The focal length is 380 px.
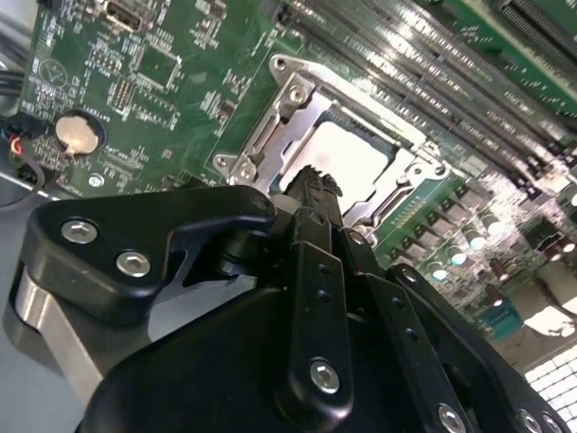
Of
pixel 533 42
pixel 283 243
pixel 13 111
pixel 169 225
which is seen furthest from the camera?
pixel 13 111

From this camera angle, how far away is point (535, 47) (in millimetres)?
150

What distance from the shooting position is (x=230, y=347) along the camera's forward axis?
6.8 centimetres

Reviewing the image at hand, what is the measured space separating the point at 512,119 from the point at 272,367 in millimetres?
161

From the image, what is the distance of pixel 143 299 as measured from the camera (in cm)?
6.7

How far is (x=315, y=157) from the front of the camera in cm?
17.8

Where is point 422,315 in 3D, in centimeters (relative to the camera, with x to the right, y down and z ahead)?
(3.7, 2.8, 10.5)

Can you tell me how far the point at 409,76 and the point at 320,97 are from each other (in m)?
0.039

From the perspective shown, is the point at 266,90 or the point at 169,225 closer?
the point at 169,225

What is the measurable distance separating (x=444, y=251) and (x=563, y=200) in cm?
6.4

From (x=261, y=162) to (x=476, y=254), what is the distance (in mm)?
136

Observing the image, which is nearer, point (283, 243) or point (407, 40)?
point (283, 243)

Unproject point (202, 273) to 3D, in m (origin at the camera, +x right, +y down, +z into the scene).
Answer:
(-0.024, 0.016, 0.105)

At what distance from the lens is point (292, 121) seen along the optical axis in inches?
6.64

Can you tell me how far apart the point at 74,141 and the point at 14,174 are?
0.138ft

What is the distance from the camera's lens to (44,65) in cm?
16.5

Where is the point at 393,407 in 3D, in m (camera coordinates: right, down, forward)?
(0.020, 0.036, 0.070)

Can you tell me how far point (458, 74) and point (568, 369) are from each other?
0.558 feet

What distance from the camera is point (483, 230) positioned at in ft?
0.674

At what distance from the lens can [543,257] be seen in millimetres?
217

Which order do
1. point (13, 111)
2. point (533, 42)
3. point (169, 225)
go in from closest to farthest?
point (169, 225) < point (533, 42) < point (13, 111)

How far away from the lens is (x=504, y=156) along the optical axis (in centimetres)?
18.0

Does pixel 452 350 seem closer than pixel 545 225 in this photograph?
Yes
